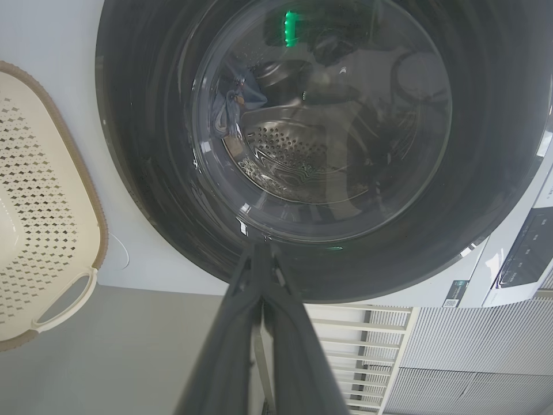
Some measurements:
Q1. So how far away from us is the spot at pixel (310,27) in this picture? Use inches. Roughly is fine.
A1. The spot at pixel (310,27) sits about 11 in away.

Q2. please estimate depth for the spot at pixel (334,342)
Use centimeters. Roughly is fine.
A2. About 57 cm.

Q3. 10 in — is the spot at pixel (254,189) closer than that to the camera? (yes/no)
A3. No

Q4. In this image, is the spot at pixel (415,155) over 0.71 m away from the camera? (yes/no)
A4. No

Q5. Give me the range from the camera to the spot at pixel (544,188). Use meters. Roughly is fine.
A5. It's 0.32 m away.

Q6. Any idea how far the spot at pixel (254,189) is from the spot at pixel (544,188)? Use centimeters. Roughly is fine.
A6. Around 35 cm.

